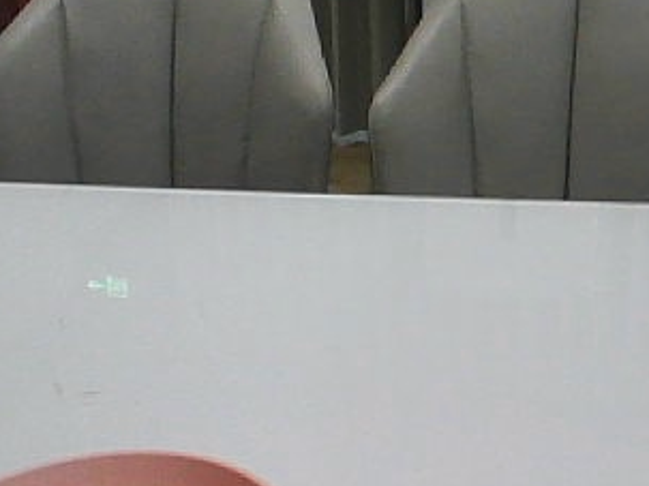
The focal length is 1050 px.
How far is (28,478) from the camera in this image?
39.8cm

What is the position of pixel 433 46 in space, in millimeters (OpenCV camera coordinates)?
(129, -230, 1251)

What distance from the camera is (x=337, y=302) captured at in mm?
694

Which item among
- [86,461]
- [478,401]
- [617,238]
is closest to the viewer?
[86,461]

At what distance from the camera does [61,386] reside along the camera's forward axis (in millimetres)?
593

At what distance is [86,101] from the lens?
1.411 meters

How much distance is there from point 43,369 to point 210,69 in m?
0.822

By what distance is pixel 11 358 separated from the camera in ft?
2.075

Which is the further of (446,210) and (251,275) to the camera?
(446,210)

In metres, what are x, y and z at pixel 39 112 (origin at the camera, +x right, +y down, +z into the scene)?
(-0.353, -0.161, 1.380)

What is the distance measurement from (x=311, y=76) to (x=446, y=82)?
0.161 m

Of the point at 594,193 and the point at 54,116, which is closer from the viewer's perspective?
the point at 594,193

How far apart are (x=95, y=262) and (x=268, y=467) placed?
32.5 cm

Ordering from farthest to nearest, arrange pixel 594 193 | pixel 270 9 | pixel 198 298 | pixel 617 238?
pixel 270 9
pixel 594 193
pixel 617 238
pixel 198 298

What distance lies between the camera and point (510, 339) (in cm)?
63.0

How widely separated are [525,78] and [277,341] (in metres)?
0.733

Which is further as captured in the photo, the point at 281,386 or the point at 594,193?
the point at 594,193

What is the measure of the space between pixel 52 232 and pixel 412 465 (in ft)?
1.463

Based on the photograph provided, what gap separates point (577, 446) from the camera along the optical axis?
1.673 ft

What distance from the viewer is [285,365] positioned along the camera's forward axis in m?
0.610

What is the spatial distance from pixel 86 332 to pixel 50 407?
98mm

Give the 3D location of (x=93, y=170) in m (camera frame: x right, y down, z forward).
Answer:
(-0.300, -0.093, 1.426)

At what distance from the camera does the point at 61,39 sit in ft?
4.581
